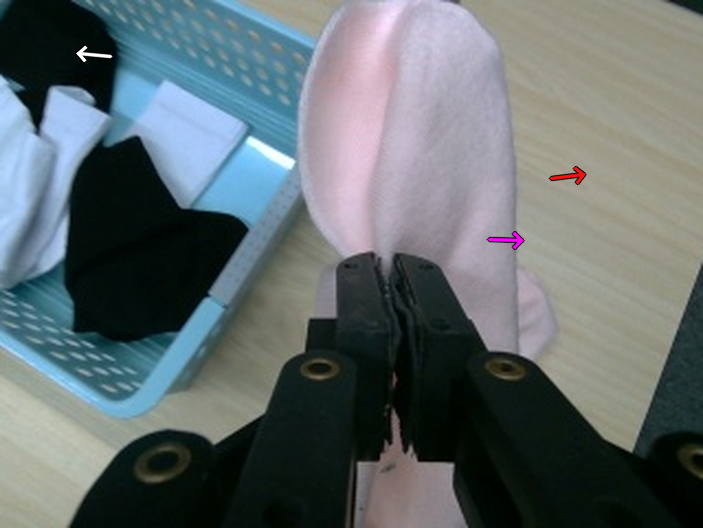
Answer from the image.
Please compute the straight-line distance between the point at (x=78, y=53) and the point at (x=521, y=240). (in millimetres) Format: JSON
{"result_mm": 328}
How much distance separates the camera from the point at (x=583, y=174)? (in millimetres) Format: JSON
{"result_mm": 326}
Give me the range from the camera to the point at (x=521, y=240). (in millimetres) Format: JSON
{"result_mm": 313}
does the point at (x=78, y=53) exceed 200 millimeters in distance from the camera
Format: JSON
{"result": true}
